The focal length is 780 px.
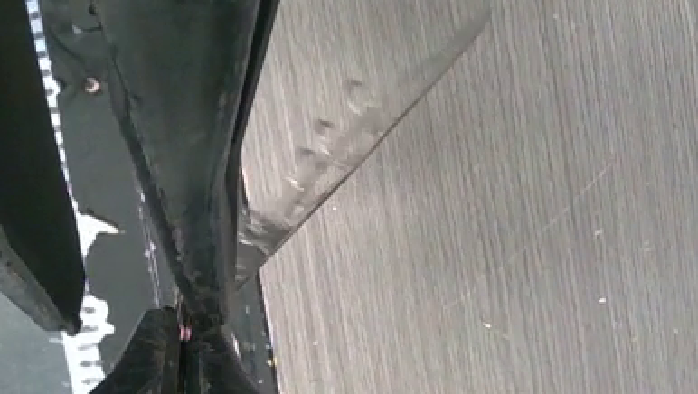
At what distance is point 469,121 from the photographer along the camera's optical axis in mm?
415

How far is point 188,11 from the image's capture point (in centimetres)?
7.6

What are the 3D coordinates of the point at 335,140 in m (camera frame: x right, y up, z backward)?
(-0.009, 0.030, -0.423)

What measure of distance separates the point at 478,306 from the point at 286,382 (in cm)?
11.3

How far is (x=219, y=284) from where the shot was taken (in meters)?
0.122

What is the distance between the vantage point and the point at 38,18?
430 mm

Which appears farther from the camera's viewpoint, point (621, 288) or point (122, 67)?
point (621, 288)

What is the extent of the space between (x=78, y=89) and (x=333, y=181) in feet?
0.505

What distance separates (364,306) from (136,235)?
0.135 meters

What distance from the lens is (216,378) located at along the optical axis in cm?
10.3

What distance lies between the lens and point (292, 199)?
1.409ft

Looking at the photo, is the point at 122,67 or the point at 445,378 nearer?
the point at 122,67

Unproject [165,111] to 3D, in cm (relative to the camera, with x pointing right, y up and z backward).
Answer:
(-2.1, 1.0, -8.8)

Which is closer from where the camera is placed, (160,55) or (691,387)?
(160,55)

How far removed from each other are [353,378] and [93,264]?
0.164 m

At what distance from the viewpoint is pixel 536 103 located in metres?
0.411

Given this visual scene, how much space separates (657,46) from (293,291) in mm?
215

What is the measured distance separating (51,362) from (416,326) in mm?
220

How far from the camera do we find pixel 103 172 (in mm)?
435

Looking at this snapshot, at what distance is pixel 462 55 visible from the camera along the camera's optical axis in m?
0.412

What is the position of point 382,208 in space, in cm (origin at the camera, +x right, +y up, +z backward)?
(1.6, -0.7, -42.5)
